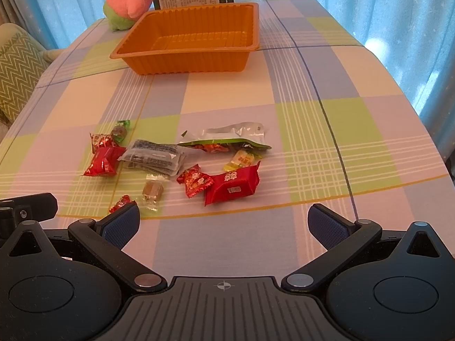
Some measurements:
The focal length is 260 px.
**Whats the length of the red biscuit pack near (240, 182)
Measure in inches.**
Roughly 2.5 in.

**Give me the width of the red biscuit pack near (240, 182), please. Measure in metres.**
Roughly 0.031 m.

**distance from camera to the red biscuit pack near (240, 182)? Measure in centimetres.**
Roughly 27.3 cm.

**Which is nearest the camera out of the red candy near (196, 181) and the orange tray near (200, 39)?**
The red candy.

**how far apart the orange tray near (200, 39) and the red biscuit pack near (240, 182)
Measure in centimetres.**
Roughly 41.6 cm.

